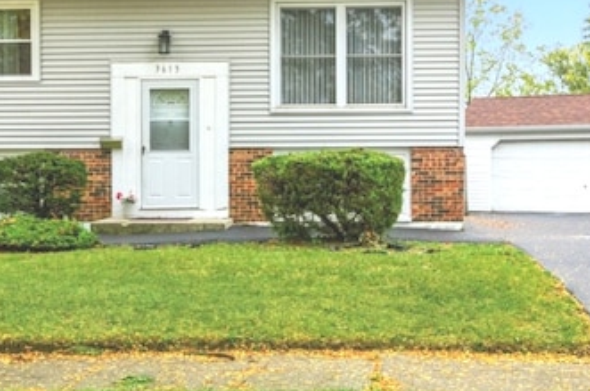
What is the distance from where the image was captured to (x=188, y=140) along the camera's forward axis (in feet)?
36.4

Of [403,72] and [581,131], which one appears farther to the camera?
[581,131]

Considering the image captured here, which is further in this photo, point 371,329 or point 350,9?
point 350,9

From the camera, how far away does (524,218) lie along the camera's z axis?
1496cm

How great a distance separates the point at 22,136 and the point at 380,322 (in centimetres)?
805

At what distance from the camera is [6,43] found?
11.2 meters

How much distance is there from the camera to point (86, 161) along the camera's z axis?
1112 cm

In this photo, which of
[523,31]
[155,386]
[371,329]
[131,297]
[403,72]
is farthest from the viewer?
[523,31]

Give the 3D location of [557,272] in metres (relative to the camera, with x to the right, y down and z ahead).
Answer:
(2.47, 0.72, 6.88)

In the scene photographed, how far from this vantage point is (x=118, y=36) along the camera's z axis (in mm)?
11078

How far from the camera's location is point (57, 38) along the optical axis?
11098 mm

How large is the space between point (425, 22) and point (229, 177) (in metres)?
3.82

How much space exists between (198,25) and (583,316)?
25.1 feet

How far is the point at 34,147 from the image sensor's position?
440 inches

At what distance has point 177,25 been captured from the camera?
11035 millimetres

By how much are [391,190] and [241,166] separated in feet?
10.6

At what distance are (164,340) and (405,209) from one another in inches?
269

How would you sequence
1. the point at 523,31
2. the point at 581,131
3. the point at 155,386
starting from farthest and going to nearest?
the point at 523,31, the point at 581,131, the point at 155,386

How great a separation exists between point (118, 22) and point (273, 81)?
2629 mm

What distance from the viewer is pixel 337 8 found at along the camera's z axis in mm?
10876

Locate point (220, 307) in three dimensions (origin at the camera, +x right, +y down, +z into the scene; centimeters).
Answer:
(-56, 83, 539)

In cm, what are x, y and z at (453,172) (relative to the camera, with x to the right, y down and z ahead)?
(240, -36, 1091)

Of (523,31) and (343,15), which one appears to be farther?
(523,31)
